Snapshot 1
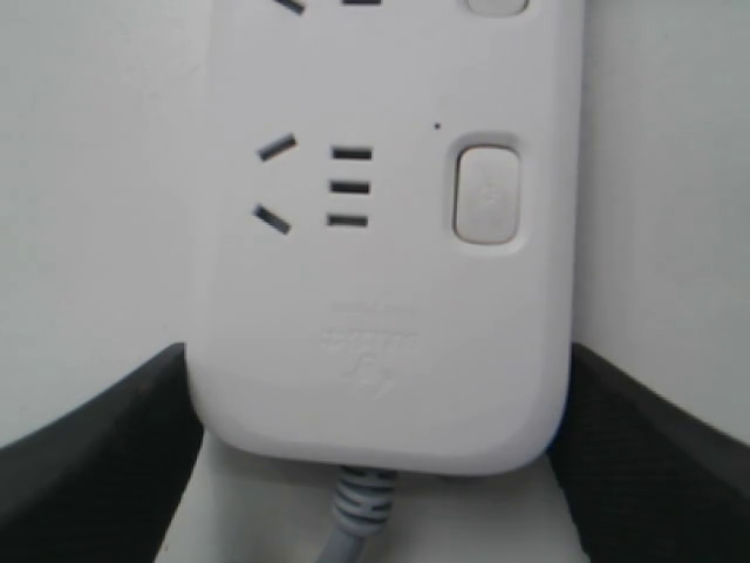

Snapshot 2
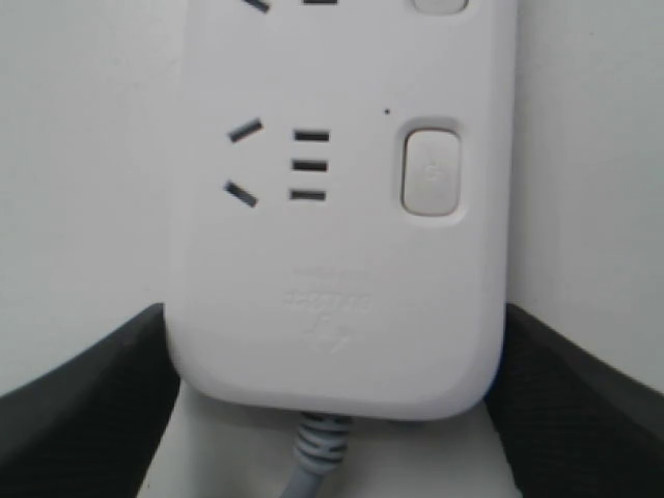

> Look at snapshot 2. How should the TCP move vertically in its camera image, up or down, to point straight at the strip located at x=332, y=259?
Up.
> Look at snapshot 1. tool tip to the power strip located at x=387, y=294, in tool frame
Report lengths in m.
0.001 m to the right, 0.029 m up, 0.007 m back.
